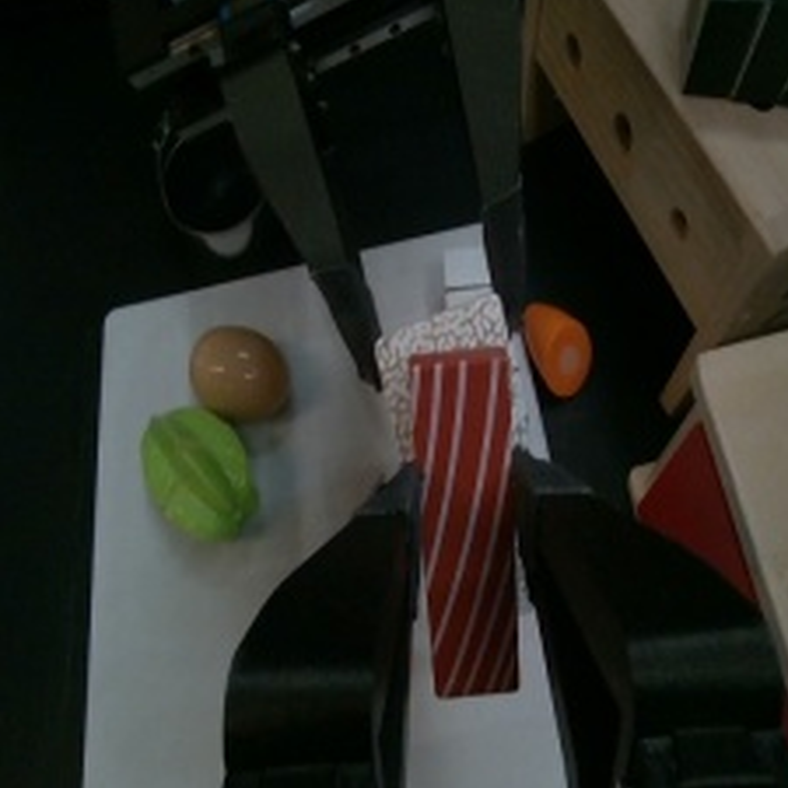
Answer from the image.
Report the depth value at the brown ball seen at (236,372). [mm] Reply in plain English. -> From the lens, the brown ball seen at (236,372) is about 317 millimetres away.
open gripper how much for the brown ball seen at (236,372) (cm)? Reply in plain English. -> The width across the brown ball seen at (236,372) works out to 5.4 centimetres.
